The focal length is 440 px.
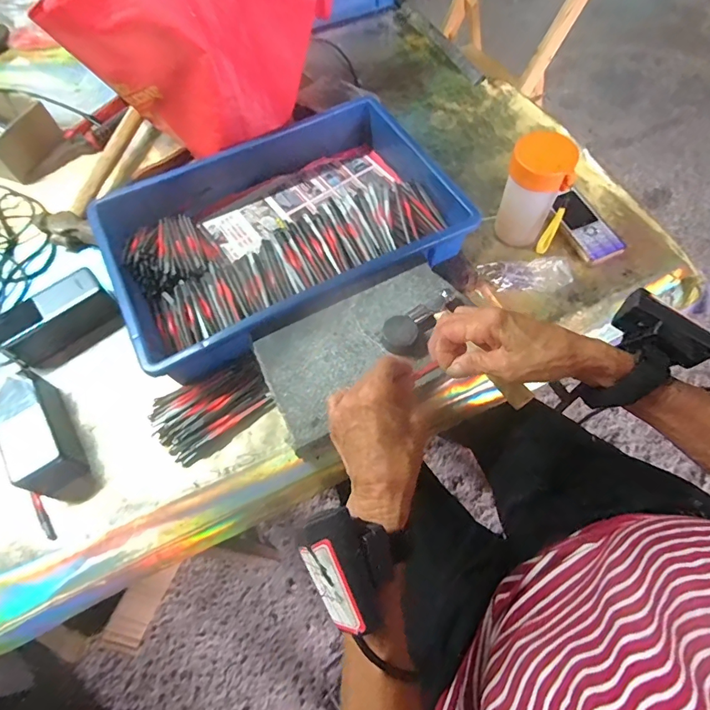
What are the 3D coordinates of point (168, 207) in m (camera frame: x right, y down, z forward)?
(-0.263, -0.208, 0.626)

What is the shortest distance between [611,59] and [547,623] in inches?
80.12

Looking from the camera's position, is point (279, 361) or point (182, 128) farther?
point (182, 128)

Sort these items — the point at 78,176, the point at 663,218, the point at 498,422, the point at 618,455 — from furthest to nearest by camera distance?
the point at 663,218 > the point at 78,176 > the point at 498,422 > the point at 618,455

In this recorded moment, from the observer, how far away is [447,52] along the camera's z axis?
79.2 centimetres

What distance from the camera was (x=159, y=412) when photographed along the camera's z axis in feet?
1.620

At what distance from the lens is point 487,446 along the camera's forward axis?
568 millimetres

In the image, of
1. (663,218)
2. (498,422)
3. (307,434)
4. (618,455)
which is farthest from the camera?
(663,218)

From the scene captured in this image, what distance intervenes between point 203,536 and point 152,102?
23.94 inches

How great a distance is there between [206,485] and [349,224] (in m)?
0.353

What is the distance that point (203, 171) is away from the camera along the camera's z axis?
0.618 meters

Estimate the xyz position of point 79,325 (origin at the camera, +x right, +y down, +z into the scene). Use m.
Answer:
(-0.341, -0.037, 0.547)

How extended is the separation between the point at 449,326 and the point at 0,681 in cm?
102.8

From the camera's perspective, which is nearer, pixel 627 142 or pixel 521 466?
pixel 521 466

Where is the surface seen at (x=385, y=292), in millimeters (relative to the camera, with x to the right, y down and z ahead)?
(35, -73, 514)

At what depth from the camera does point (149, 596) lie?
32.40 inches

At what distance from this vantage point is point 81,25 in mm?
517

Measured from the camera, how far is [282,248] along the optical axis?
0.549 metres

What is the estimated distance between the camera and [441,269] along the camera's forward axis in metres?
0.599

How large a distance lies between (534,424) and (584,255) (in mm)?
235

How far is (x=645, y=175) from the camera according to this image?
1389 mm

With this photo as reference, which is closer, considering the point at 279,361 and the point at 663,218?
the point at 279,361

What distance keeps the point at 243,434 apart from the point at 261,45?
50.1 cm
